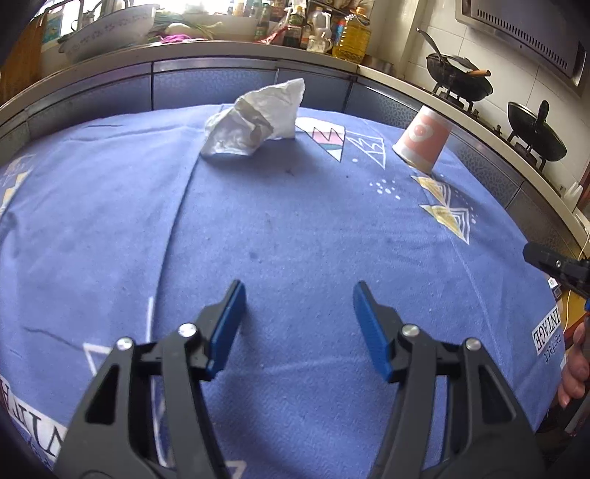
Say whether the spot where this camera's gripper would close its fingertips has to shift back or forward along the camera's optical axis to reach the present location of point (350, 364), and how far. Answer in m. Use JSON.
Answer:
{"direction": "back", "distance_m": 0.022}

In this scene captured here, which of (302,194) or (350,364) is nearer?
(350,364)

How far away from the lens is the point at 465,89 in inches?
22.84

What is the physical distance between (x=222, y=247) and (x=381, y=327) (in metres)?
0.107

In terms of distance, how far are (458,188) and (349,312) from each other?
0.283 metres

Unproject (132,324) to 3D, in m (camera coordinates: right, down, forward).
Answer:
(-0.092, 0.051, 0.094)

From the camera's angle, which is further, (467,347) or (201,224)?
(201,224)

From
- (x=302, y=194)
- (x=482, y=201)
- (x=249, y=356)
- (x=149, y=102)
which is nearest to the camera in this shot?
(x=249, y=356)

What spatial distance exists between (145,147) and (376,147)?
29.6 centimetres

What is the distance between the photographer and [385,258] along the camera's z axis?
0.167 metres

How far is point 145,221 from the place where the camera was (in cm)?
14.1

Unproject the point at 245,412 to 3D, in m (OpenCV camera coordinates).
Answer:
(-0.026, 0.086, 0.082)

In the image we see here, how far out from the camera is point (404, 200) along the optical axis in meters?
0.230

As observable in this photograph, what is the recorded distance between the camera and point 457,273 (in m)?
0.175

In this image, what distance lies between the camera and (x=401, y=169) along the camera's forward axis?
26.0 cm

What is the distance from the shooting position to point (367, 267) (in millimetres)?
158

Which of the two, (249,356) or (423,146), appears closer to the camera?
(249,356)

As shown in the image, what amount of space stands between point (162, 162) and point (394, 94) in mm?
822

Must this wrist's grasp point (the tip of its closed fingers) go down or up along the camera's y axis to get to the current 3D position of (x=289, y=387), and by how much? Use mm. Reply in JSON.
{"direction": "down", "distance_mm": 42}

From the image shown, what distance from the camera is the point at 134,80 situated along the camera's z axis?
34.0 centimetres

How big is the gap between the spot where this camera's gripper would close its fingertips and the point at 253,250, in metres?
0.041

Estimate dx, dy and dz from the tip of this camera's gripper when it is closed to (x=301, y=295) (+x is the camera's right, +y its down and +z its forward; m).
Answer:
(0.002, 0.002, 0.003)

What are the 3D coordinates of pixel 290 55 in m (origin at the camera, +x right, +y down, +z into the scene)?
(-0.028, -0.566, 0.559)

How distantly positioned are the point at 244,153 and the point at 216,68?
47.0cm

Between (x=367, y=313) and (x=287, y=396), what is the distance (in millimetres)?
58

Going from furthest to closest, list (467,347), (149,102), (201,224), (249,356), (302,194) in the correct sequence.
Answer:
(149,102)
(302,194)
(201,224)
(249,356)
(467,347)

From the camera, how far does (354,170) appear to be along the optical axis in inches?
9.76
